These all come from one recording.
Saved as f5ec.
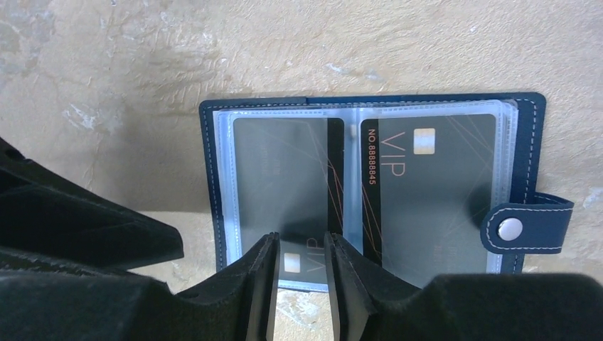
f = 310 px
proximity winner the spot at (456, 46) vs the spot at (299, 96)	The spot at (456, 46)
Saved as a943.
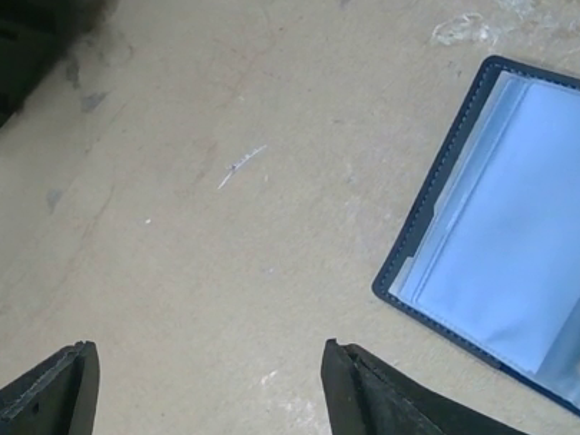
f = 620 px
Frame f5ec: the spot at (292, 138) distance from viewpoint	14.6 cm
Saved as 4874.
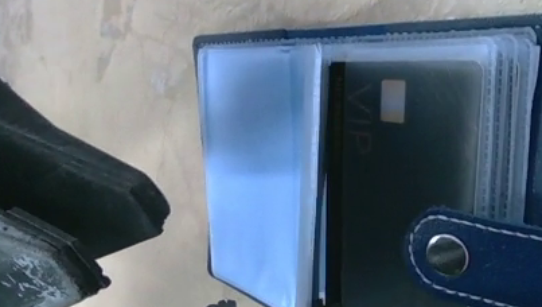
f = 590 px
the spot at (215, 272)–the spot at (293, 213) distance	6.2 cm
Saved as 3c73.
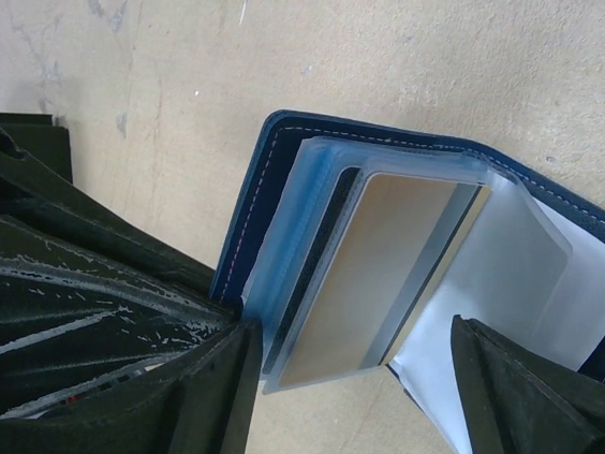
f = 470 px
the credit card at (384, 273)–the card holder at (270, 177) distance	5.3 cm
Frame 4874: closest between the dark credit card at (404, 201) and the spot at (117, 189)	The spot at (117, 189)
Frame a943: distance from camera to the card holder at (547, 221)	23.0 cm
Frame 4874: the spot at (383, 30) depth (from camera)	17.1 cm
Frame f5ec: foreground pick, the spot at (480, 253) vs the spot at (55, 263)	The spot at (55, 263)
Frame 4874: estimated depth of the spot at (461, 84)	14.6 cm
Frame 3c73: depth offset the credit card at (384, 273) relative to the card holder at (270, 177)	2.8 cm
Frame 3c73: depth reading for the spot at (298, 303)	14.6 cm
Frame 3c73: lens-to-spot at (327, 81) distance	20.7 cm
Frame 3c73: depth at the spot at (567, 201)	13.8 cm
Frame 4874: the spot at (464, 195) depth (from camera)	14.9 cm
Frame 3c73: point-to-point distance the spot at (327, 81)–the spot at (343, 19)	2.7 cm
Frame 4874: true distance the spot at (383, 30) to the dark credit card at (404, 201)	5.0 cm
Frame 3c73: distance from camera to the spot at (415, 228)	14.1 cm
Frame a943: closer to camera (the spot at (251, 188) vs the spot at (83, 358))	The spot at (83, 358)
